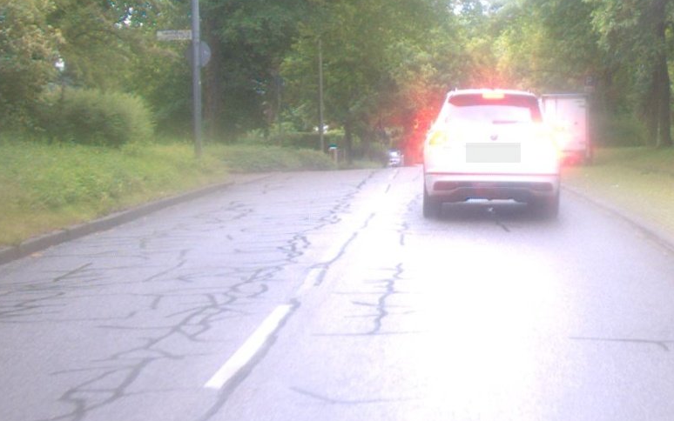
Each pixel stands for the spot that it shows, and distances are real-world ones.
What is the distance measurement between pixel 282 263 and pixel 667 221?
5951 millimetres

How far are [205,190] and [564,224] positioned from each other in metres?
11.7

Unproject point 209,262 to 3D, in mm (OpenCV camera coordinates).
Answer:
(-1233, 473, 14234)

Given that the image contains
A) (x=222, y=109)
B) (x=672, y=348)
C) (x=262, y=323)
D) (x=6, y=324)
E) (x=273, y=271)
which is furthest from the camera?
(x=222, y=109)

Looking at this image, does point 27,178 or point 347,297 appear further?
point 27,178

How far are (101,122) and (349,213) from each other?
12232mm

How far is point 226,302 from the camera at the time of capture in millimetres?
10996

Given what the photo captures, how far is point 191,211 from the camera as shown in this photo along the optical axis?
2255 centimetres

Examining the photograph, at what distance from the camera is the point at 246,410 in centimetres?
721

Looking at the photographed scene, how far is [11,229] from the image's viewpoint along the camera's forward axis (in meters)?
16.7

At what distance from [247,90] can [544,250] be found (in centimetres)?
3967

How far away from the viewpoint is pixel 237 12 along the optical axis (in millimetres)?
46783

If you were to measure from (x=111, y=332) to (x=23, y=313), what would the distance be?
5.14 ft

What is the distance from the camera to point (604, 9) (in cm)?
2734

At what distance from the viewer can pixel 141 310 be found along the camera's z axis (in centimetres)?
1082

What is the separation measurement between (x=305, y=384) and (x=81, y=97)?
24.2 metres

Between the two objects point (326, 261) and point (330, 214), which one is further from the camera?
point (330, 214)

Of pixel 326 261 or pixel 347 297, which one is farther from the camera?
pixel 326 261

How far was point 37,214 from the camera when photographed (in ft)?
60.3

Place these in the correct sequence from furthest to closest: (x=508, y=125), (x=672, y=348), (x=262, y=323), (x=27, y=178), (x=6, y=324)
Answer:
(x=27, y=178) → (x=508, y=125) → (x=6, y=324) → (x=262, y=323) → (x=672, y=348)

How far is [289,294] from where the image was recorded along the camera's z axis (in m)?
11.1

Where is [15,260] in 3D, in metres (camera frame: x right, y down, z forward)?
(-3.34, 0.48, 15.60)

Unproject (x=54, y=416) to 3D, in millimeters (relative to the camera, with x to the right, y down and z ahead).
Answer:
(-1362, 949, 7288)
